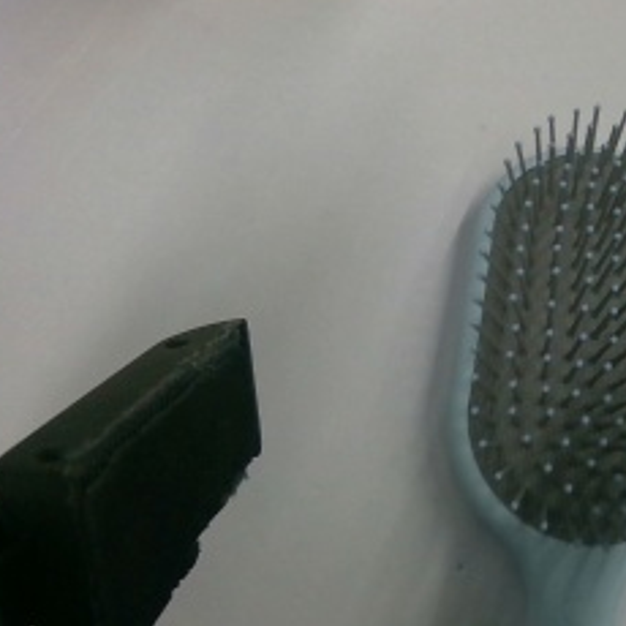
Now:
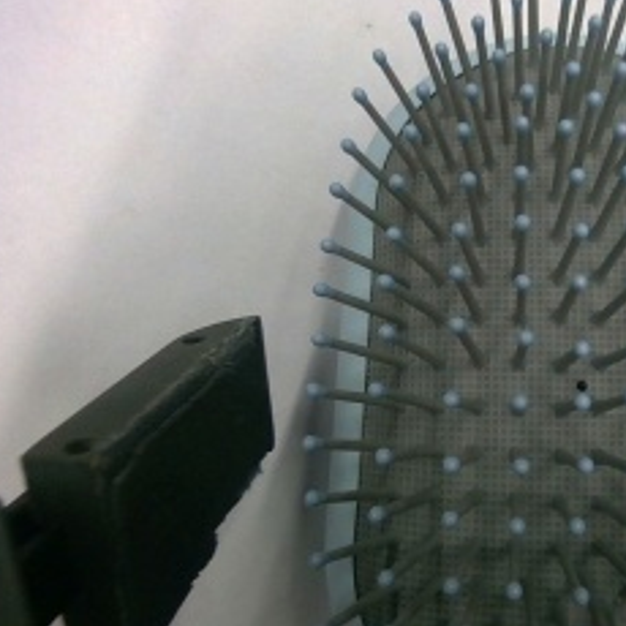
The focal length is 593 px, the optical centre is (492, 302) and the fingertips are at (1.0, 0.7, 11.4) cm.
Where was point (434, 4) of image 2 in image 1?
[545, 124]
